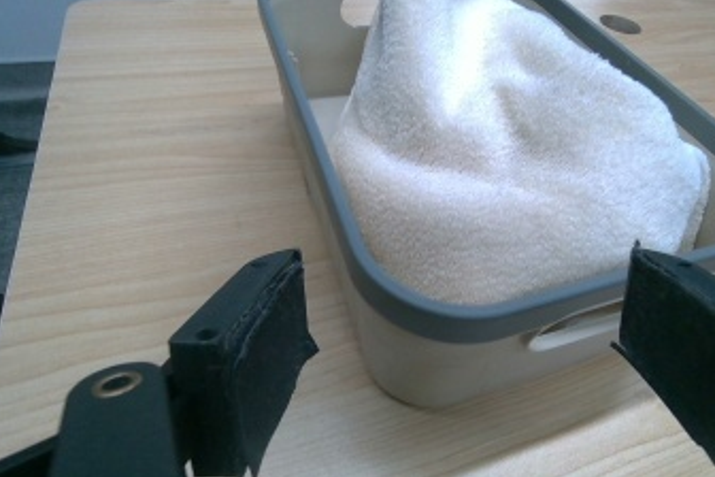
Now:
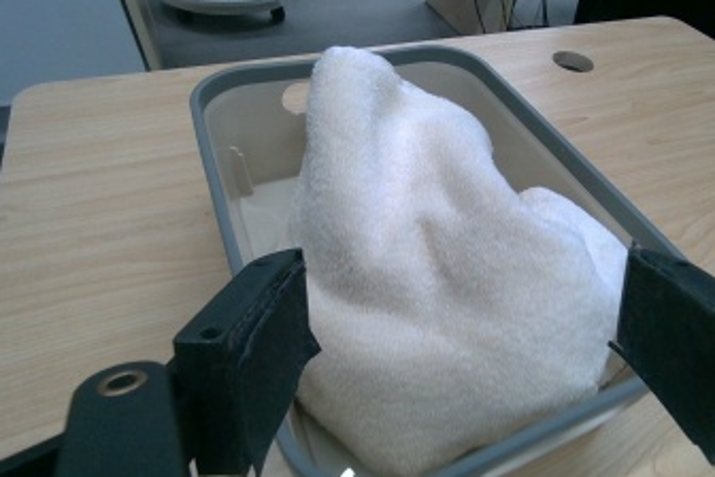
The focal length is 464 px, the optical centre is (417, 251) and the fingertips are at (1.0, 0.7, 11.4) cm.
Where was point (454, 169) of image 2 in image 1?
[531, 43]
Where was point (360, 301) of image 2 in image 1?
[430, 161]
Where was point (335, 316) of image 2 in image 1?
[403, 174]
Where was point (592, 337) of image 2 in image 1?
[674, 201]
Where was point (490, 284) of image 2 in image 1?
[573, 137]
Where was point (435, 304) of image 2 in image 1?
[510, 162]
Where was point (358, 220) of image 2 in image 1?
[433, 80]
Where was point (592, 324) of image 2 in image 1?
[675, 188]
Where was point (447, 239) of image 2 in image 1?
[526, 99]
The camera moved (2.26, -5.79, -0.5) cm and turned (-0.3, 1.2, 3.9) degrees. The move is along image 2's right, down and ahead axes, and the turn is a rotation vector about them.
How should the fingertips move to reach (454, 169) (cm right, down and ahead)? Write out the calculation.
Match in image 1: (531, 43)
Lens distortion: small
With the camera's turn undone = (531, 43) rotated by (0.3, -1.2, -3.9) degrees = (507, 34)
Shift in y = 34 - 169 = -135 px
Pixels from centre = 34 - 251 = -217 px
Depth = (focal length * move down - pixels from centre * move ahead) / shift = (464 * (-5.79) - (-217) * (-0.5)) / (-135) = (-2686.56 - 108.5) / (-135) = -2795.06 / (-135) = 20.7 cm
Right of the camera = (x - centre x) * depth / focal length = (454 - 417) * 20.7 / 464 = 1.7 cm
Down from the camera = (y - centre y) * depth / focal length = (169 - 251) * 20.7 / 464 = -3.7 cm
From the fingertips = (right, down, depth) - fingertips = (1.7, -3.7, 20.7) - (1.0, 0.7, 11.4) = (0.7, -4.4, 9.3) cm
If I closed now, would that point be between the fingertips? no
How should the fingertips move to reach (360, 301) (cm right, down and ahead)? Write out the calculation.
Match in image 1: (430, 161)
Lens distortion: small
With the camera's turn undone = (430, 161) rotated by (0.3, -1.2, -3.9) degrees = (414, 158)
Shift in y = 158 - 301 = -143 px
Pixels from centre = 158 - 251 = -93 px
Depth = (focal length * move down - pixels from centre * move ahead) / shift = (464 * (-5.79) - (-93) * (-0.5)) / (-143) = (-2686.56 - 46.5) / (-143) = -2733.06 / (-143) = 19.1 cm
Right of the camera = (x - centre x) * depth / focal length = (360 - 417) * 19.1 / 464 = -2.3 cm
Down from the camera = (y - centre y) * depth / focal length = (301 - 251) * 19.1 / 464 = 2.1 cm
From the fingertips = (right, down, depth) - fingertips = (-2.3, 2.1, 19.1) - (1.0, 0.7, 11.4) = (-3.3, 1.4, 7.7) cm
If I closed now, would that point be between the fingertips? no
